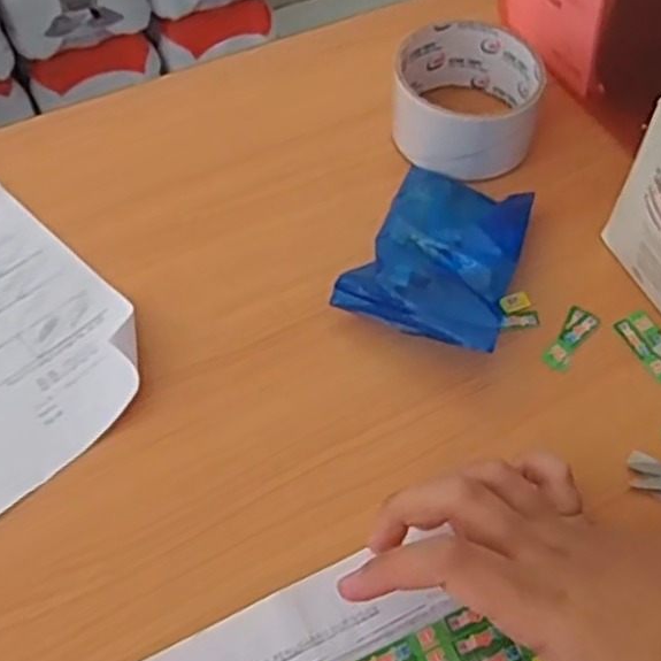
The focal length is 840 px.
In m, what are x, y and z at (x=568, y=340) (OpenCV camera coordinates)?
(0.117, 0.005, 0.401)

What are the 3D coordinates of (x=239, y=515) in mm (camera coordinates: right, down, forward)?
(-39, 83, 380)

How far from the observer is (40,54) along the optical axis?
132.9cm

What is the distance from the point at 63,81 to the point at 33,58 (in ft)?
0.209

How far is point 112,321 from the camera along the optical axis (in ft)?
1.368

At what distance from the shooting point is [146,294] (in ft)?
1.381

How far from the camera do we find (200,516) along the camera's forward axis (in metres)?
0.377

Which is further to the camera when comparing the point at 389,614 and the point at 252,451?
the point at 252,451

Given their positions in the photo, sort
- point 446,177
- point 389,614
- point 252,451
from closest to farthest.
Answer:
point 389,614 → point 252,451 → point 446,177

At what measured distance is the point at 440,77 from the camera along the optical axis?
50.3 cm

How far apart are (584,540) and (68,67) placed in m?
1.270

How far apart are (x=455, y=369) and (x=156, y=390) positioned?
14.0 centimetres

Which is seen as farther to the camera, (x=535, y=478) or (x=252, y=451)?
(x=252, y=451)

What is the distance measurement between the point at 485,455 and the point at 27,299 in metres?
0.235

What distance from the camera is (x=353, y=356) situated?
40.7 centimetres

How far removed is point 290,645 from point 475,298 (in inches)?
6.65

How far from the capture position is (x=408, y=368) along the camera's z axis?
404 mm

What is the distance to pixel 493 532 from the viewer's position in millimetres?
298

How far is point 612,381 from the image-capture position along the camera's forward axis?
15.28 inches

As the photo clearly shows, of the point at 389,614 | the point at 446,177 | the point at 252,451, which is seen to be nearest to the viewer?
the point at 389,614

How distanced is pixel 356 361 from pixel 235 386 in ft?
0.192

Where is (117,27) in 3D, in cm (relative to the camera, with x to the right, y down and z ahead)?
(-32.3, -46.9, 135.9)

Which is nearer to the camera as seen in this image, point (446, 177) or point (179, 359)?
point (179, 359)
